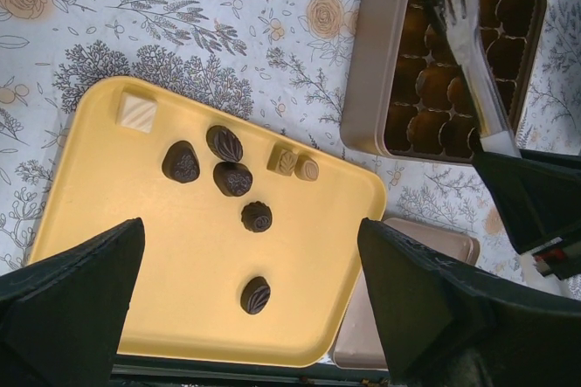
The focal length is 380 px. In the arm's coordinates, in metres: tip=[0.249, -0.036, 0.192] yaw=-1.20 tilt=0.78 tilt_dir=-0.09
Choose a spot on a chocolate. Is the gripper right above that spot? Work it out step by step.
Chocolate: at (181, 168)
Where the gripper would land: (170, 168)
Offset right in the image: about 0.009 m
Offset up in the image: about 0.000 m
Image right, in the arm's axes = (cos(yaw), sin(yaw)) = (cos(-1.20), sin(-1.20)) = (0.362, -0.932)
Image up, in the arm's axes = (-sin(yaw), cos(yaw)) = (0.932, 0.362)
Move = offset right * image right + offset up * image up = 0.009 * (0.362, -0.932) + 0.000 * (0.932, 0.362) = (0.003, -0.008) m
Goal = tip + move = (0.249, -0.036) + (0.003, -0.008) = (0.252, -0.044) m
Distance to move = sqrt(0.003^2 + (-0.008)^2) = 0.009 m
Lined up (within 0.02 m)? 0.009 < 0.02, so yes
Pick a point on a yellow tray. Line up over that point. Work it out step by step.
Yellow tray: at (188, 323)
Where the gripper would land: (170, 168)
Offset right in the image: about 0.014 m
Offset up in the image: about -0.150 m
Image right, in the arm's axes = (cos(yaw), sin(yaw)) = (cos(-1.20), sin(-1.20)) = (0.362, -0.932)
Image up, in the arm's axes = (-sin(yaw), cos(yaw)) = (0.932, 0.362)
Move = offset right * image right + offset up * image up = 0.014 * (0.362, -0.932) + (-0.150) * (0.932, 0.362) = (-0.135, -0.067) m
Goal = tip + move = (0.249, -0.036) + (-0.135, -0.067) = (0.114, -0.103) m
Distance to move = sqrt((-0.135)^2 + (-0.067)^2) = 0.151 m
Lined up before the move (within 0.02 m)? 0.151 >= 0.02, so no
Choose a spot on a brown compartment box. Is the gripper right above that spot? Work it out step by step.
Brown compartment box: at (404, 81)
Where the gripper would land: (170, 168)
Offset right in the image: about 0.212 m
Offset up in the image: about 0.072 m
Image right, in the arm's axes = (cos(yaw), sin(yaw)) = (cos(-1.20), sin(-1.20)) = (0.362, -0.932)
Image up, in the arm's axes = (-sin(yaw), cos(yaw)) = (0.932, 0.362)
Move = offset right * image right + offset up * image up = 0.212 * (0.362, -0.932) + 0.072 * (0.932, 0.362) = (0.144, -0.172) m
Goal = tip + move = (0.249, -0.036) + (0.144, -0.172) = (0.393, -0.208) m
Distance to move = sqrt(0.144^2 + (-0.172)^2) = 0.224 m
Lined up (within 0.02 m)? 0.224 >= 0.02, so no
